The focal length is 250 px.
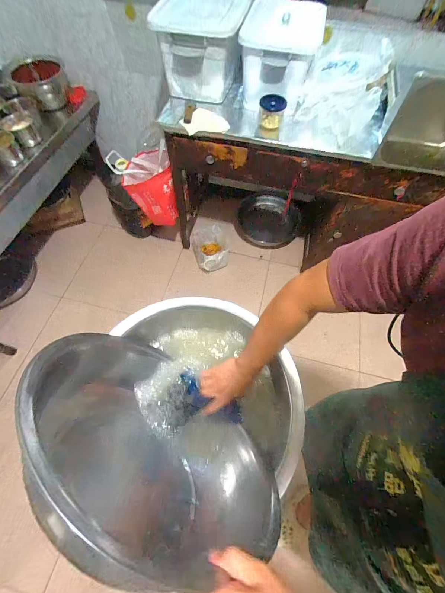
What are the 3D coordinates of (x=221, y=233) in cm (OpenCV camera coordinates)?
(-0.4, -39.3, 159.8)

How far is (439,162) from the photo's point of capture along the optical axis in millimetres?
983

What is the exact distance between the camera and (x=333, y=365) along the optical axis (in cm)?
139.8

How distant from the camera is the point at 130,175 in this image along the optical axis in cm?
134.3

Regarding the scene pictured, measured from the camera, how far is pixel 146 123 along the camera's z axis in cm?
152.1

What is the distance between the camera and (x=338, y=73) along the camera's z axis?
96.2 cm

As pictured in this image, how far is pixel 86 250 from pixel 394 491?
1885 mm

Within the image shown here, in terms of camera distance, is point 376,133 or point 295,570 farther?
point 295,570

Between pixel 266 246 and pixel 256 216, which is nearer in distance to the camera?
pixel 256 216

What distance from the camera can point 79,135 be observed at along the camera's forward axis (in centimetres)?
140.7

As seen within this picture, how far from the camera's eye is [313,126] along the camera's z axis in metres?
1.008

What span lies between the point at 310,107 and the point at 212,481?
126.7cm

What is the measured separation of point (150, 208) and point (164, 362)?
3.369ft

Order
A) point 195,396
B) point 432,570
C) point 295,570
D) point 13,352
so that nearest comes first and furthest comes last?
point 432,570 < point 195,396 < point 295,570 < point 13,352

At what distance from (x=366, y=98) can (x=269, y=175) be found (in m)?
0.426

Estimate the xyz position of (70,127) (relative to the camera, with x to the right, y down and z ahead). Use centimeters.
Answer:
(-81.6, -91.0, 137.1)

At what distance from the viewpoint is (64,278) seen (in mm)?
1661

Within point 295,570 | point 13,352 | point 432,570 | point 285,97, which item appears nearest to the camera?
point 432,570

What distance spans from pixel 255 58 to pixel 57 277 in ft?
5.044

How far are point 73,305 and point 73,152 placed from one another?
2.924ft

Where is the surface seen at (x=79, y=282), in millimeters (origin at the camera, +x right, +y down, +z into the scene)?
(-982, -96, 1748)

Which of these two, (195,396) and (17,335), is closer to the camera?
(195,396)

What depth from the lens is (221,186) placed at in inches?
50.57
